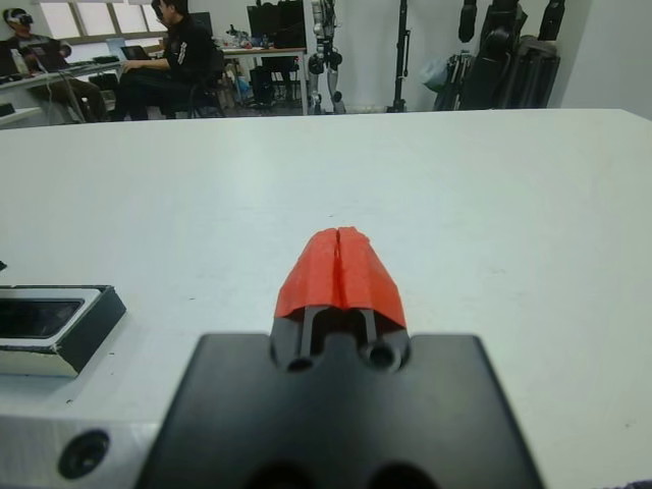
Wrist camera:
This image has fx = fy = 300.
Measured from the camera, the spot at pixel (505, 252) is 23.0 centimeters away.
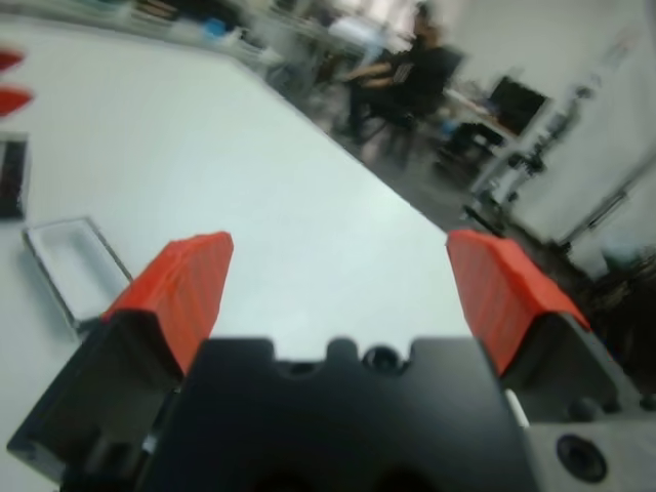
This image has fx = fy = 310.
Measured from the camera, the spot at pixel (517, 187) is 242.9 centimeters away.
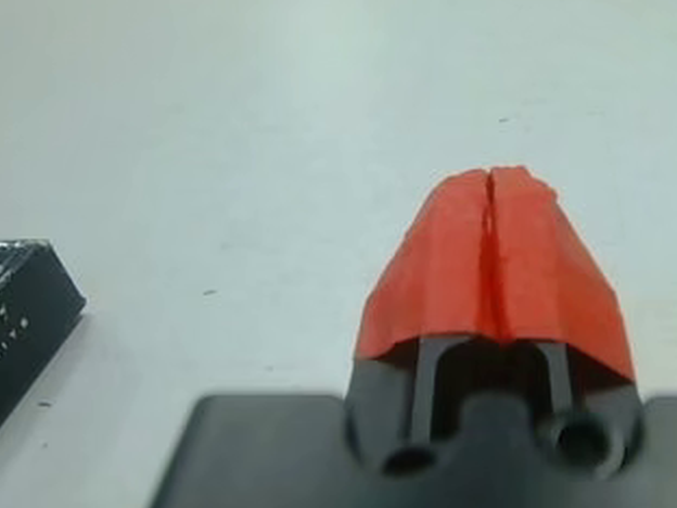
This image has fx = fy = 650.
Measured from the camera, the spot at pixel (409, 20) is 39.8 centimeters away.
